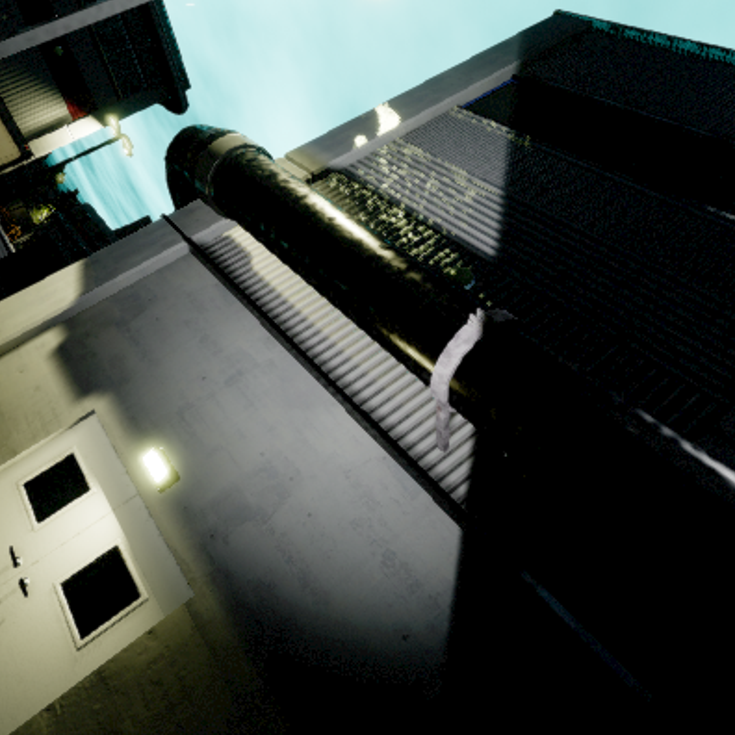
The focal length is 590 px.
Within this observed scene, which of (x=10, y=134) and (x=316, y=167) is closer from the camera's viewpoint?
(x=316, y=167)

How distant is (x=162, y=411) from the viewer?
7455 mm

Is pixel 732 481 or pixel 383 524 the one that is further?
pixel 383 524

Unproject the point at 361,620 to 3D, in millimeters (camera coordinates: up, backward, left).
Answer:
(-2322, -5710, 89)

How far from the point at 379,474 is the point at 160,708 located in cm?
299

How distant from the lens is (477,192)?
965cm

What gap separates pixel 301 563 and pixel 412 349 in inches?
95.0

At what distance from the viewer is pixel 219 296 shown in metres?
8.72

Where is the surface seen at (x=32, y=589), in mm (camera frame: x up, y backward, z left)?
(-2352, -6224, 3588)

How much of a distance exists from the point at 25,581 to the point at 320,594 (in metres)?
3.23

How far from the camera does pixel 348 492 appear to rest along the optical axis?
21.4ft

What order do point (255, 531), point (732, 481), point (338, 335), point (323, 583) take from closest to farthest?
1. point (732, 481)
2. point (323, 583)
3. point (255, 531)
4. point (338, 335)

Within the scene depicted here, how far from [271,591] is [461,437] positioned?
259cm

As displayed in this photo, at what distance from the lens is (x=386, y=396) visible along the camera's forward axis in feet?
23.9

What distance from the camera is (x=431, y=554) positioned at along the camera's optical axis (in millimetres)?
6044

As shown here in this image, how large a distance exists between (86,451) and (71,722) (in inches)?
118

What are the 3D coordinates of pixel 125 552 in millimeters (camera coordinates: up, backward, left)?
(-1983, -6379, 2640)

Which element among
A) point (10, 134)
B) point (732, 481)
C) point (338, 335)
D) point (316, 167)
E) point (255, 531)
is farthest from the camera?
point (10, 134)

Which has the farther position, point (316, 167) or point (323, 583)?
point (316, 167)

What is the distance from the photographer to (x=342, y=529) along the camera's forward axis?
20.6 ft

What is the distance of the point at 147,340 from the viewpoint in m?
8.27

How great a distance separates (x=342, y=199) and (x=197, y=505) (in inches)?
225

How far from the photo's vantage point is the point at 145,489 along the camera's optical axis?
6767 mm
